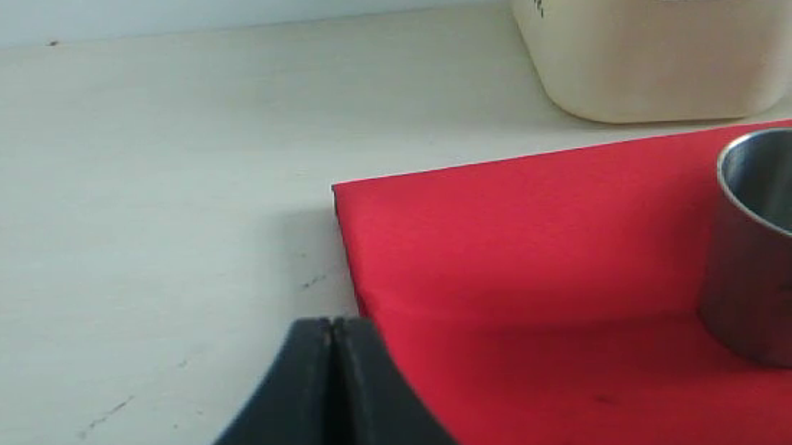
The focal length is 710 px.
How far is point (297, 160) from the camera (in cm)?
48.2
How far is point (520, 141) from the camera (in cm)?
47.7
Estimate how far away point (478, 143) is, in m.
0.48
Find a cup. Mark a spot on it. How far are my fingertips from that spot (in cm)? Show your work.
Where the fingertips would meet: at (338, 370), depth ≈ 12.0 cm
Cup: at (752, 242), depth ≈ 28.1 cm
Forward = object depth - fingertip depth = 28.1 - 12.0 = 16.1 cm
Right of the fingertips ≈ 16.5 cm
Down from the fingertips ≈ -0.8 cm
Straight-line distance = √(forward² + right² + down²) = √(16.1² + 16.5² + (-0.8)²) = 23.1 cm
